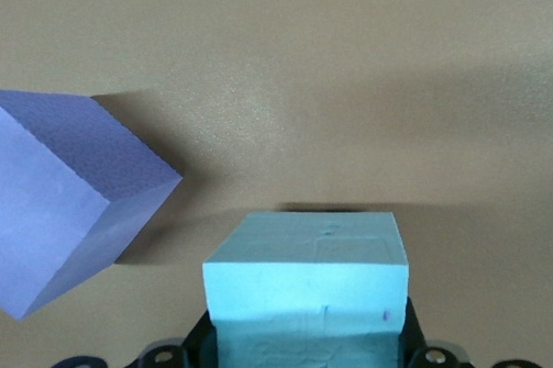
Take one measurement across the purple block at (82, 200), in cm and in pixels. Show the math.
True size ≈ 8.2 cm
Edges: (82, 97), (82, 281)
Size in pixels = 281 - 97 = 184 px
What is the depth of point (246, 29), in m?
0.19
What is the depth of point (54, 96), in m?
0.18
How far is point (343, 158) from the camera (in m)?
0.20
